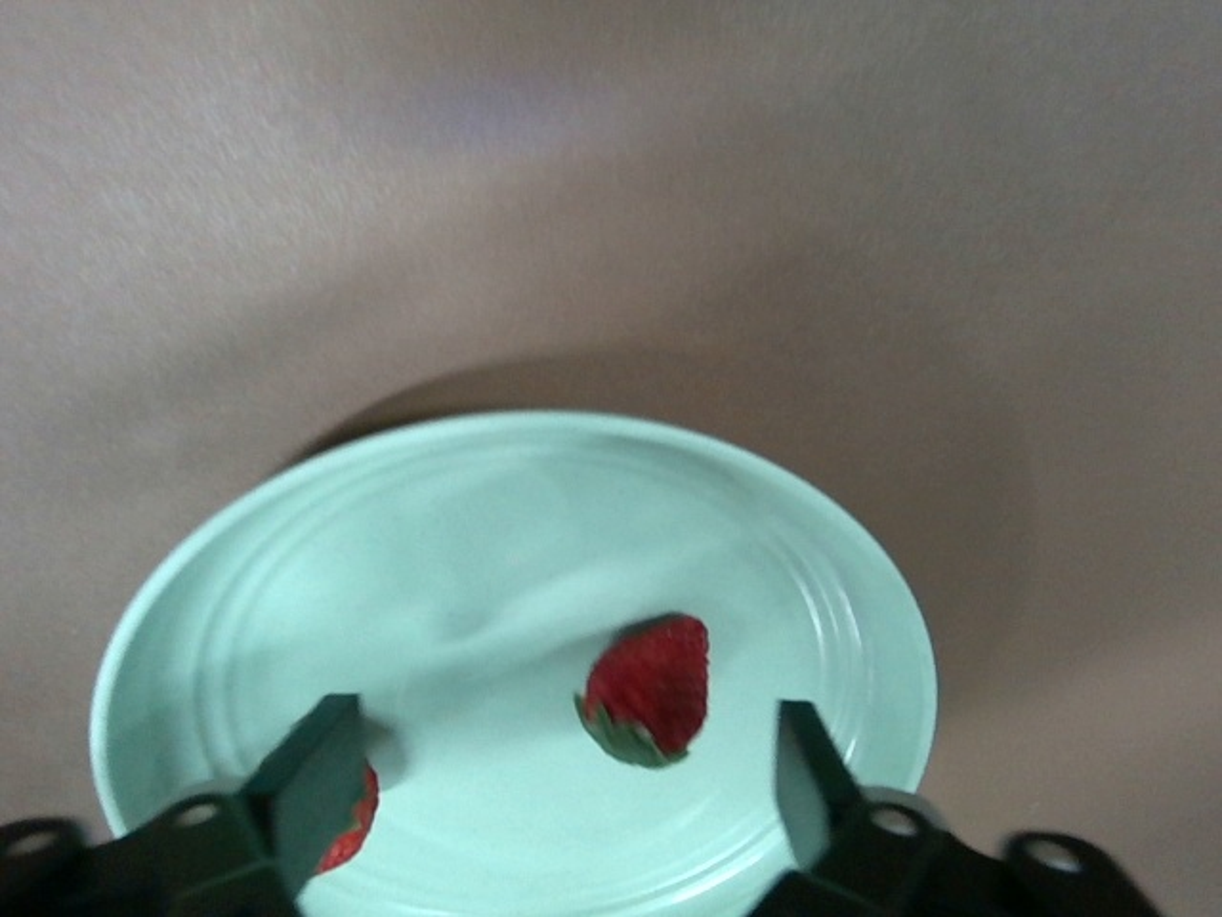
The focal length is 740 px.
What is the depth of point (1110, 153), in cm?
15.0
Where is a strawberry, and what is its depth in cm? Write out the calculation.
Position in the image: (642, 707)
Opposite edges: (617, 756), (687, 616)
Size in the image = √((687 - 617)² + (756 - 616)²) = 157 px
Real size ≈ 4.0 cm
Depth = focal length × real size / size in the image = 740 × 4.0 / 157 = 18.9 cm
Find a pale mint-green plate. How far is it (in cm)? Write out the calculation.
Position in the image: (443, 568)
Opposite edges: (102, 664), (932, 664)
Size in the image = 932 - 102 = 830 px
Real size ≈ 18.2 cm
Depth = focal length × real size / size in the image = 740 × 18.2 / 830 = 16.2 cm
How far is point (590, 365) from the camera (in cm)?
15.9
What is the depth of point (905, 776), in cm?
19.2
